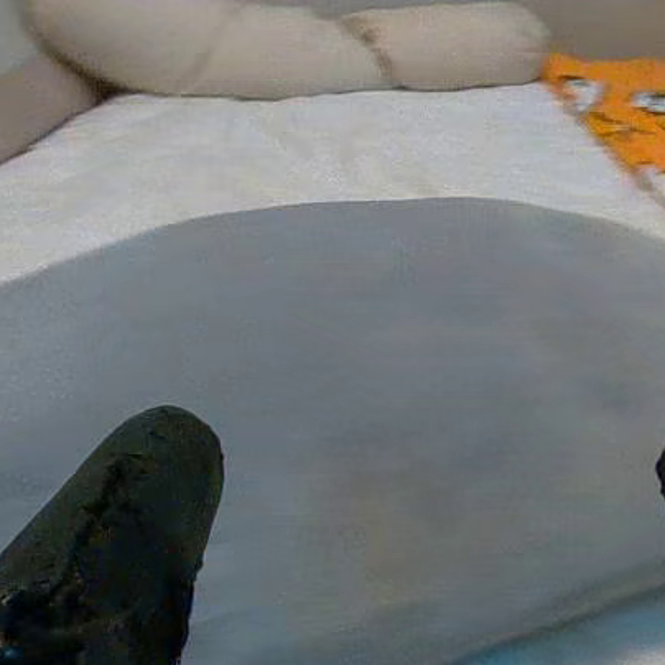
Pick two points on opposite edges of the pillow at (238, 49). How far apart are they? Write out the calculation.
Physical size: about 68.3 cm
Endpoints: (58, 49), (545, 49)
Apparent size = 545 - 58 = 487 px
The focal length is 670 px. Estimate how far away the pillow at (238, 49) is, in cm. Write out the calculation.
Depth = focal length * physical size / apparent size = 670 * 68.3 / 487 = 94.0 cm
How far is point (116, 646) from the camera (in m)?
0.065
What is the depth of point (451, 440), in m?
0.178
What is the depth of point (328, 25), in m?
0.948
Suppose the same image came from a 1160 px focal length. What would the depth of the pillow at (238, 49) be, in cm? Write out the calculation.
Depth = focal length * physical size / apparent size = 1160 * 68.3 / 487 = 162.7 cm
